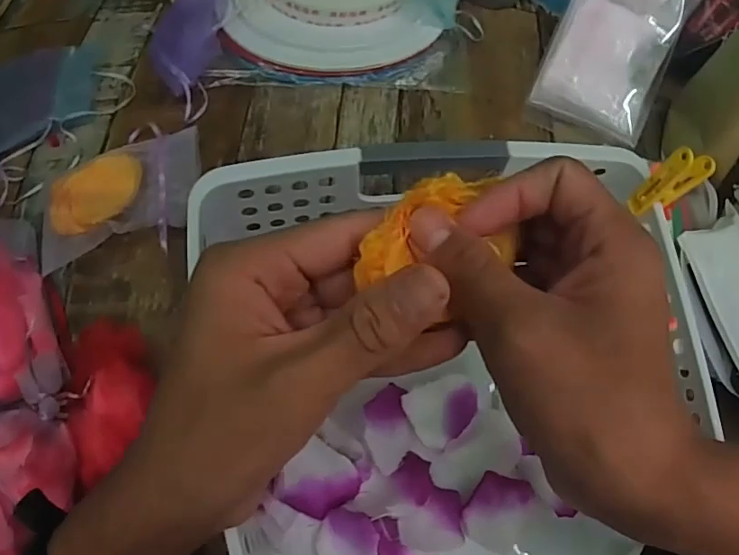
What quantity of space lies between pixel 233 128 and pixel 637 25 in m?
0.321

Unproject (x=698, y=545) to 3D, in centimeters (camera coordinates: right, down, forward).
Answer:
(11.4, 9.5, 15.5)

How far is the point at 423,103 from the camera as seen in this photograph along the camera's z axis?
402 mm

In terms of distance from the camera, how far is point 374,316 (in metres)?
0.169

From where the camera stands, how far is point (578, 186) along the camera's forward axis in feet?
0.612

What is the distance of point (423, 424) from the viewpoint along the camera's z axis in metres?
0.304

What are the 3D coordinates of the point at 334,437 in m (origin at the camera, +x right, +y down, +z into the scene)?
(-0.021, 0.086, 0.297)

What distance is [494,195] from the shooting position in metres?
0.195

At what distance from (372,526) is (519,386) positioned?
0.143m

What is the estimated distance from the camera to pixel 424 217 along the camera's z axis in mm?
199

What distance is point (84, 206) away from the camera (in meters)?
0.317

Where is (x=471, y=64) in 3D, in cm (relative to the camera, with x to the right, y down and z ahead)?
(7.3, -17.4, 42.1)

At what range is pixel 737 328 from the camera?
12.39 inches

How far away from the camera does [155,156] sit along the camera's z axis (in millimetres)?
335

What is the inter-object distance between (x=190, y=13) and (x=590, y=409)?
362mm
